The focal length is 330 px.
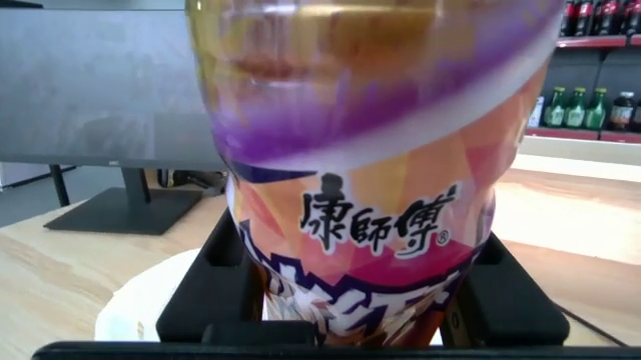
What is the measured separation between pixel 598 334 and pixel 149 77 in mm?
744

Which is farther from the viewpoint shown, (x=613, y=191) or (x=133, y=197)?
(x=133, y=197)

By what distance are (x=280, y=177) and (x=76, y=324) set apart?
0.48m

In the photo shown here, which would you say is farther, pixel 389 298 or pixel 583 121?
pixel 583 121

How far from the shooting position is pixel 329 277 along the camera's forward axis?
6.8cm

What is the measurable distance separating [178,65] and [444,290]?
0.61m

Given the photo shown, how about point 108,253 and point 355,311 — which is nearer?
point 355,311

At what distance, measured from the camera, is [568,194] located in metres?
0.50

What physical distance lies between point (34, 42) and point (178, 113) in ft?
0.97

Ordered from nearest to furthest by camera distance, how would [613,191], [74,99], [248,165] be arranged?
[248,165], [613,191], [74,99]

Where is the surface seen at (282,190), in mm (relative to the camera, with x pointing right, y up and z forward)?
(-7, -2, 62)

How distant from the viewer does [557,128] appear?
64.60 inches

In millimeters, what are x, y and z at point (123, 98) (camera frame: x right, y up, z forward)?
(-357, 146, 588)

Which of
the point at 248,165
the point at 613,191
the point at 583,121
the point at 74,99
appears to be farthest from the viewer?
the point at 583,121

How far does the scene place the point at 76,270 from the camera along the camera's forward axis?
19.59 inches

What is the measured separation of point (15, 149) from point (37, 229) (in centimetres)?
15.9

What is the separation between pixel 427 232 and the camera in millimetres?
63

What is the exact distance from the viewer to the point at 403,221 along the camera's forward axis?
0.06m

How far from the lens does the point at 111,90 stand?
0.59 m

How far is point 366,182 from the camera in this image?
0.06 meters

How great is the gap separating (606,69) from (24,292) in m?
2.27

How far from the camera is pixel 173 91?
22.69 inches

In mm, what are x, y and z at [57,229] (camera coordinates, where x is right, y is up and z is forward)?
(-486, -93, 598)
